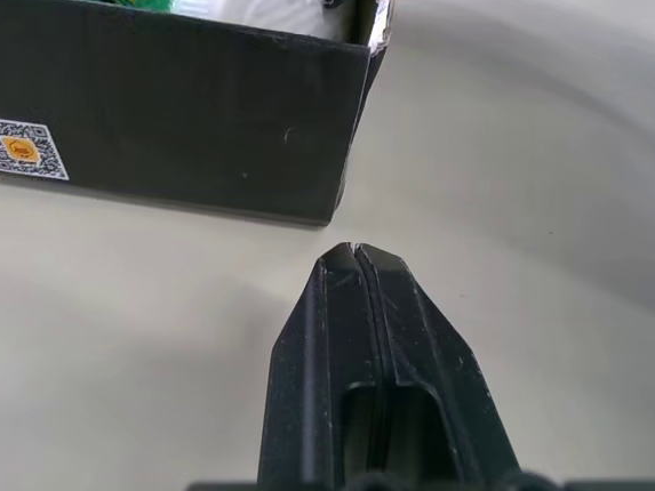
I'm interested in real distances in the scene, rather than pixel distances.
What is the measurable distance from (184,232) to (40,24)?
0.226 ft

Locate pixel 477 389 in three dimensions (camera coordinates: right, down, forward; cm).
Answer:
(2.0, 2.0, 6.2)

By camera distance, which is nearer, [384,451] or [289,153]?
[384,451]

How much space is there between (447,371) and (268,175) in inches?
3.58

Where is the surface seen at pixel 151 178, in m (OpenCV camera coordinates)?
(-0.056, -0.021, 0.141)

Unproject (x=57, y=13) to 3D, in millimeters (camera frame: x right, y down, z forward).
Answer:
(-63, -54, 101)

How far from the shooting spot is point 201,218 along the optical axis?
15.1 centimetres

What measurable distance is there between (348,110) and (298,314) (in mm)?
67

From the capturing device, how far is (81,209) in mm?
147

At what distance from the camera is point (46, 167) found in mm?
139

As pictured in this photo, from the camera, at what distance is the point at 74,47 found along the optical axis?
0.11 meters

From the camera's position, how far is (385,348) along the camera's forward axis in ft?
0.21

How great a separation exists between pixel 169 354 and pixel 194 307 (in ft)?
0.05

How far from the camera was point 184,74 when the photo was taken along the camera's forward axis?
0.11 meters

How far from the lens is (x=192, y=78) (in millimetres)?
114

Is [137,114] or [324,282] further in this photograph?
[137,114]

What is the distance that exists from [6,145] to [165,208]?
50 mm

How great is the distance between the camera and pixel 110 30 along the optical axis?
0.10m

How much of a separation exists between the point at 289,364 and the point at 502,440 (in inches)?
1.17

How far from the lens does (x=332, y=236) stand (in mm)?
156
